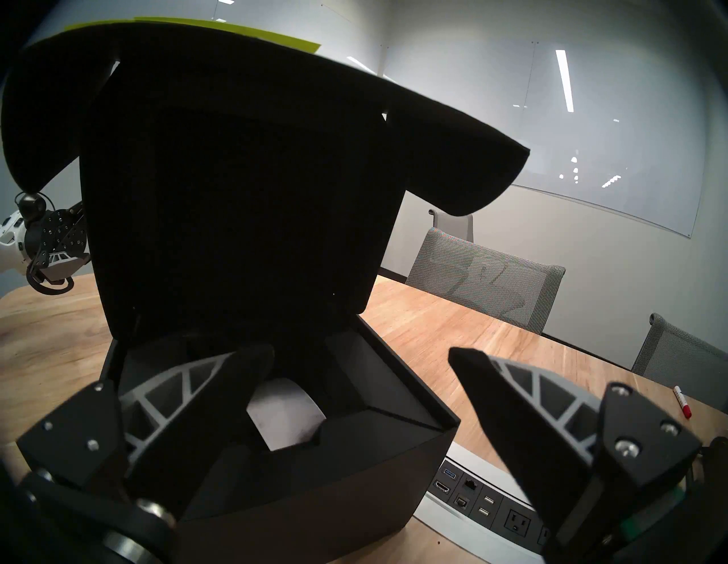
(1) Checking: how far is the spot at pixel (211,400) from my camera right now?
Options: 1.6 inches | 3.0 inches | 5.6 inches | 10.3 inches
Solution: 3.0 inches
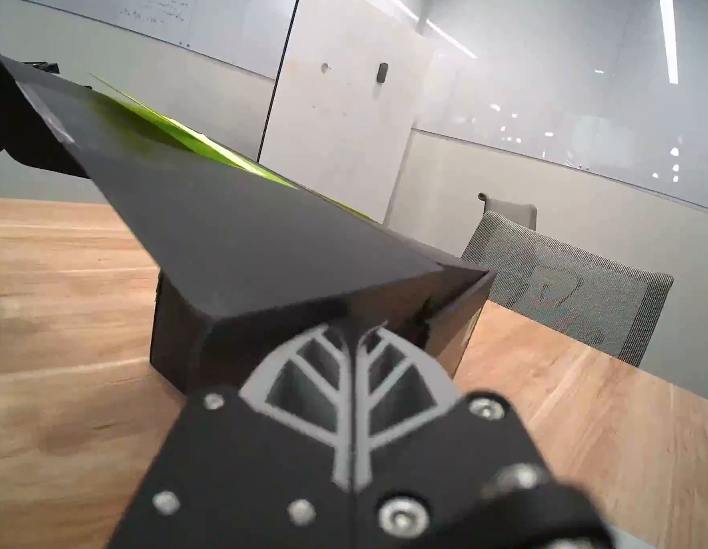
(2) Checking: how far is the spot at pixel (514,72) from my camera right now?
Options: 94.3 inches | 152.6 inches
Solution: 94.3 inches
